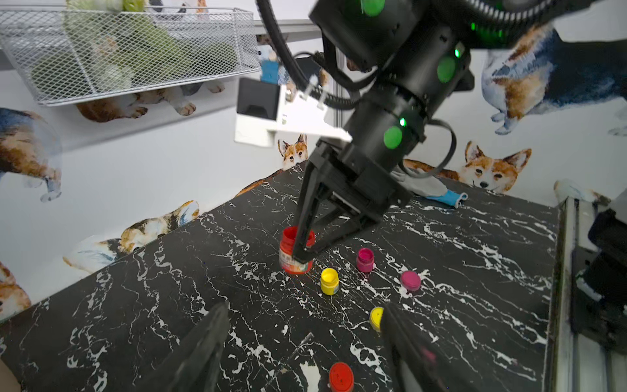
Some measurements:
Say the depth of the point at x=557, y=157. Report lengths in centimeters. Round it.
Approximately 56 centimeters
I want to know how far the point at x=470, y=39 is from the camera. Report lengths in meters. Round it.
Approximately 0.15 meters
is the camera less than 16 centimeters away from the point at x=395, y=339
Yes
